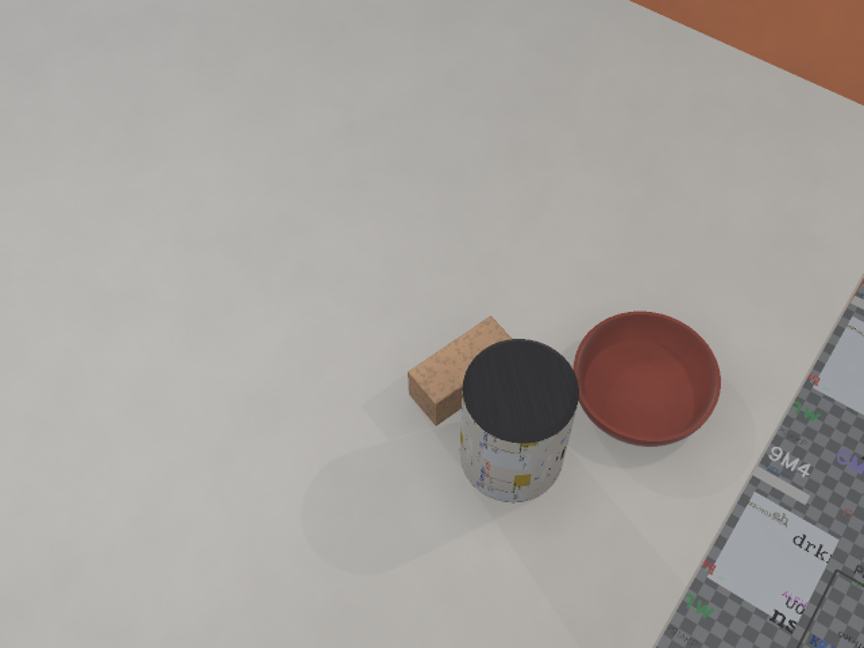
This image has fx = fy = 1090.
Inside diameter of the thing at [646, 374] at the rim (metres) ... 0.100
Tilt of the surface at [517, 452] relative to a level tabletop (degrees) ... 90
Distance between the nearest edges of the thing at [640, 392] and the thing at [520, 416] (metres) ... 0.021
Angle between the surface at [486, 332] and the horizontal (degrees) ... 0
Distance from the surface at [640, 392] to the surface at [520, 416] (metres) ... 0.162
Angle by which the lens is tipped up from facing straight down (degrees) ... 30
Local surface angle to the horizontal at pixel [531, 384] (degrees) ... 0
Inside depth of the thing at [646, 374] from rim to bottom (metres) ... 0.024
